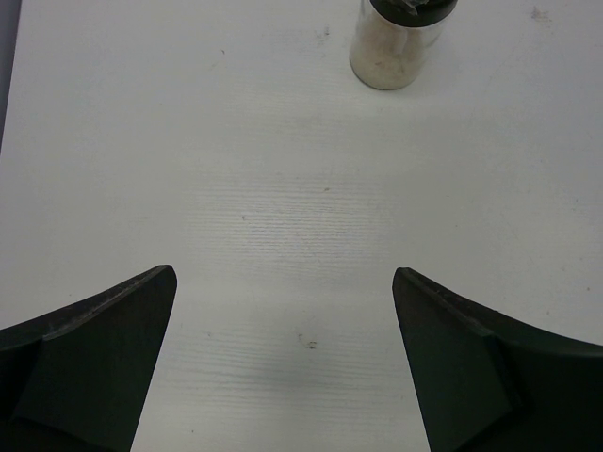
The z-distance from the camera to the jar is 0.244 m.
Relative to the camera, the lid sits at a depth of 0.226 m.
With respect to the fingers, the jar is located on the right.
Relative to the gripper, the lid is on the right.
